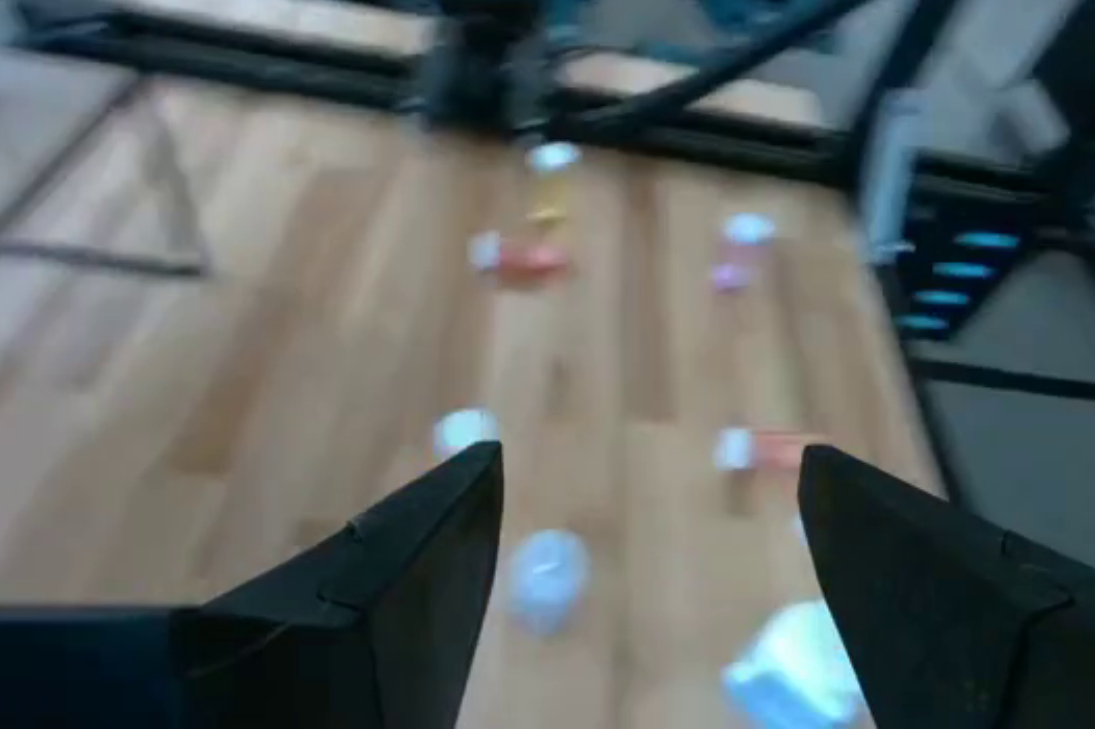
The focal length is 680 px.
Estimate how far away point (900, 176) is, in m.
0.61
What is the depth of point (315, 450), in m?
0.40
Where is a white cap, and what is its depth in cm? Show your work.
Pixel: (467, 419)
Endpoints: (436, 440), (492, 418)
Apparent size = √((492 − 436)² + (440 − 418)²) = 60 px
Real size ≈ 3.1 cm
Distance from the camera = focal length × real size / apparent size = 680 × 3.1 / 60 = 35.1 cm
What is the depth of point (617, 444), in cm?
43.8
